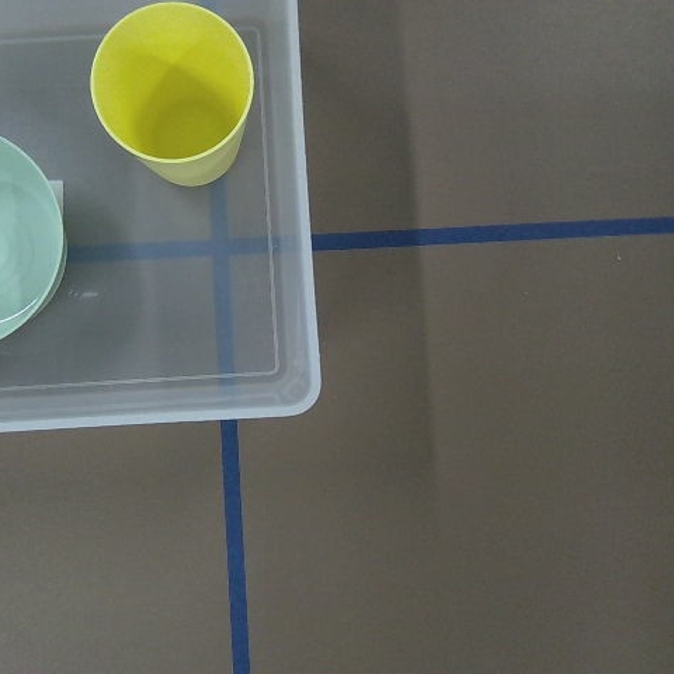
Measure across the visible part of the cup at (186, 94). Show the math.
Actual size ≈ 8.5 cm
Edge pixels: (91, 69), (247, 111)
Apparent size = sqrt((247 - 91)^2 + (111 - 69)^2) = 162 px
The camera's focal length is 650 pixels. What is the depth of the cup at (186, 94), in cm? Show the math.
Depth = focal length * actual size / apparent size = 650 * 8.5 / 162 = 34.1 cm
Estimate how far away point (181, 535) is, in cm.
38.5
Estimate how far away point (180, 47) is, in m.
0.336
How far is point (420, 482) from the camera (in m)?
0.388
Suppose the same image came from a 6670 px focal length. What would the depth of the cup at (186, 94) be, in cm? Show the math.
Depth = focal length * actual size / apparent size = 6670 * 8.5 / 162 = 350.0 cm
